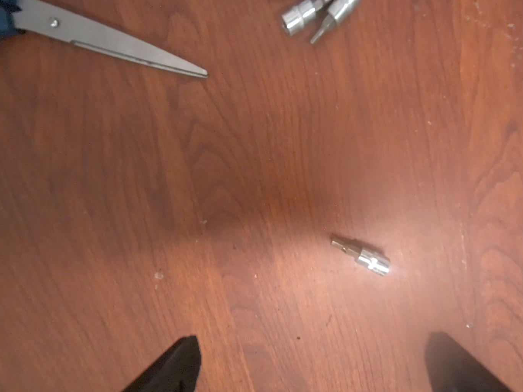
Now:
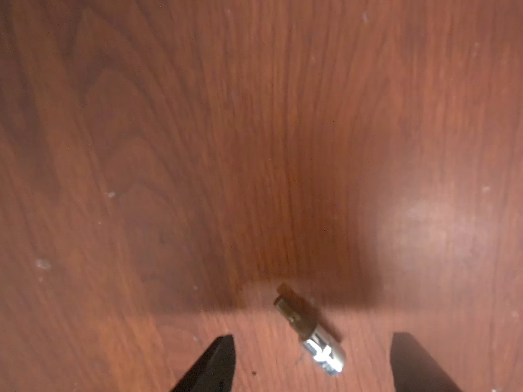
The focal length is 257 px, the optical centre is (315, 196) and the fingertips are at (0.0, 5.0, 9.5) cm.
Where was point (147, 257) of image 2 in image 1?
[225, 260]
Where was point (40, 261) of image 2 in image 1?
[157, 274]
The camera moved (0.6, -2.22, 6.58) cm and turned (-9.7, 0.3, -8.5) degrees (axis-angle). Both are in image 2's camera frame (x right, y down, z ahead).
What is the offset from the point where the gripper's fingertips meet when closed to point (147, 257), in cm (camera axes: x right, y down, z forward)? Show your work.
In image 1: (225, 260)
Lens distortion: small
With the camera's turn undone = (225, 260) rotated by (9.7, -0.3, 8.5) degrees = (220, 202)
Shift in x = 220 - 147 = 73 px
Pixels from centre = 220 - 315 = -95 px
Depth = (focal length × move right - pixels from centre × move ahead) / shift = (257 × 0.6 - (-95) × 6.58) / 73 = (154.2 - (-625.1)) / 73 = 779.3 / 73 = 10.7 cm
Right of the camera ≈ -7.0 cm
Down from the camera ≈ 2.3 cm
From the fingertips = (right, down, depth) - fingertips = (-7.0, 2.3, 10.7) - (0.0, 5.0, 9.5) = (-7.0, -2.7, 1.2) cm
Between the fingers? no
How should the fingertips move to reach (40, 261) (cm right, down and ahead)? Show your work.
In image 1: (157, 274)
Lens distortion: small
With the camera's turn undone = (157, 274) rotated by (9.7, -0.3, 8.5) degrees = (153, 205)
Shift in x = 153 - 40 = 113 px
Pixels from centre = 153 - 315 = -162 px
Depth = (focal length × move right - pixels from centre × move ahead) / shift = (257 × 0.6 - (-162) × 6.58) / 113 = (154.2 - (-1065.96)) / 113 = 1220.16 / 113 = 10.8 cm
Right of the camera ≈ -11.6 cm
Down from the camera ≈ 2.5 cm
From the fingertips = (right, down, depth) - fingertips = (-11.6, 2.5, 10.8) - (0.0, 5.0, 9.5) = (-11.6, -2.5, 1.3) cm
Between the fingers? no
